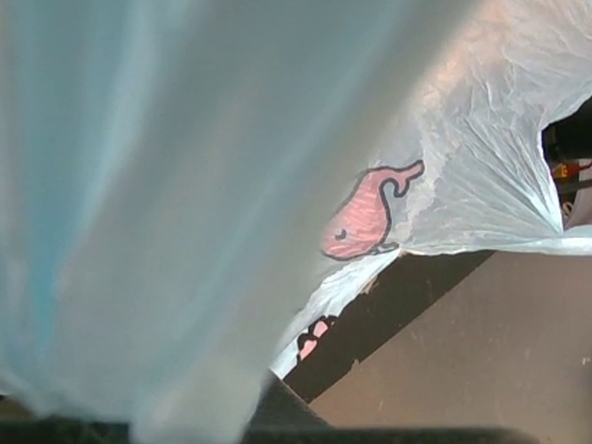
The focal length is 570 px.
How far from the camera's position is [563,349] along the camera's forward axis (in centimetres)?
61.9

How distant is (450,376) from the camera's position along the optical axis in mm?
471

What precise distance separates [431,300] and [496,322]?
10.7 centimetres

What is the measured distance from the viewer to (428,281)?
437mm

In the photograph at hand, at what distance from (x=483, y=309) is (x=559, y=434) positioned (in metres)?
0.244

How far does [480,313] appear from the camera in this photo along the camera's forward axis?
495mm

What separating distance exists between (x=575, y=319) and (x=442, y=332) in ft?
0.838

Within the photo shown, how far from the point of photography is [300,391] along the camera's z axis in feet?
1.155

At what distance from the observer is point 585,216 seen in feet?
2.048

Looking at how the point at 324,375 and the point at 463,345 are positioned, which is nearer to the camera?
the point at 324,375

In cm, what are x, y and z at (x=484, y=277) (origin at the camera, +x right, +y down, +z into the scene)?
(16.0, 4.8, 49.4)

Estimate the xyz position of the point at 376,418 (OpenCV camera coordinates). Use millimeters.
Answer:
(58, 143, 408)

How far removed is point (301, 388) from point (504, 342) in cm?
25.8

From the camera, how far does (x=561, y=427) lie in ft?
2.071

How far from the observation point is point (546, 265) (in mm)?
574
